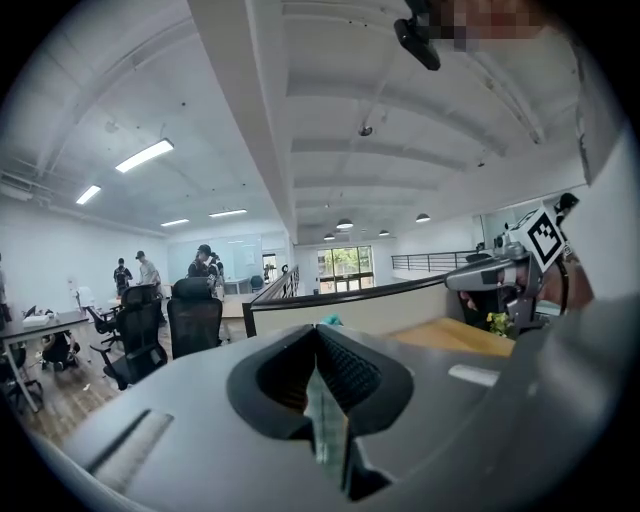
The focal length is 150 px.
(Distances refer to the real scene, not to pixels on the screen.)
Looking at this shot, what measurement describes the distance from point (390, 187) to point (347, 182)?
67.60 inches

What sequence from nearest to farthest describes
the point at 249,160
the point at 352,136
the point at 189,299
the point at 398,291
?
the point at 398,291
the point at 189,299
the point at 352,136
the point at 249,160

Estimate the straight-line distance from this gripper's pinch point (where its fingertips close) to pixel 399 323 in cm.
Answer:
94.5

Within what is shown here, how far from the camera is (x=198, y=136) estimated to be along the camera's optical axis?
6.457ft

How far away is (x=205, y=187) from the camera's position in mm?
3704

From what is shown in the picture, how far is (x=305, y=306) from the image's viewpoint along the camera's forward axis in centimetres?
78.0

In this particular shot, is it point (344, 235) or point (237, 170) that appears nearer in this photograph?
point (237, 170)

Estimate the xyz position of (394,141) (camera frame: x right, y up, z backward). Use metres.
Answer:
(1.884, 2.699, -2.875)

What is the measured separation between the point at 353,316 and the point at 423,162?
503.1cm

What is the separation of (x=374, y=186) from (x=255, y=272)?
5170 mm

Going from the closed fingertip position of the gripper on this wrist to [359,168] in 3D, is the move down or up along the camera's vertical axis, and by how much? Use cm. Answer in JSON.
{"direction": "up", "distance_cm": 257.2}

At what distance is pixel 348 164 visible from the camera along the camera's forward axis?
12.445ft

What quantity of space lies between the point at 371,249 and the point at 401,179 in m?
3.318

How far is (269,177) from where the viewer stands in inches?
59.10

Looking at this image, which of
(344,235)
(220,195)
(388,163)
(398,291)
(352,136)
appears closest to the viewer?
(398,291)

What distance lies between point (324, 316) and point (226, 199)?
5.525 m

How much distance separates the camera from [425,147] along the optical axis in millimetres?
2909

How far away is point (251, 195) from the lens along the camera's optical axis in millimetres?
4802

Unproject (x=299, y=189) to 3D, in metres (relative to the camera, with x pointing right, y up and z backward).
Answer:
(-0.546, 2.137, -4.755)

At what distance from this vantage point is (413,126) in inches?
90.87

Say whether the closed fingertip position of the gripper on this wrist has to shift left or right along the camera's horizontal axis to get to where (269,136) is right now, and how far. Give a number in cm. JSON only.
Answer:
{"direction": "left", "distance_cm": 35.2}

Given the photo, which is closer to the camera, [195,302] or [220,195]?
[195,302]

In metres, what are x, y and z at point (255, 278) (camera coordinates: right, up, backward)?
(-2.187, -0.899, -5.195)

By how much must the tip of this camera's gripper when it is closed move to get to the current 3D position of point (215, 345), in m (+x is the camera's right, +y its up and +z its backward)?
(-0.728, -0.607, -0.754)

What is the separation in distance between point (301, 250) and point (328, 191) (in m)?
2.786

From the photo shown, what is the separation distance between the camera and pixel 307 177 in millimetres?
4279

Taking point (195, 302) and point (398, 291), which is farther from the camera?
point (195, 302)
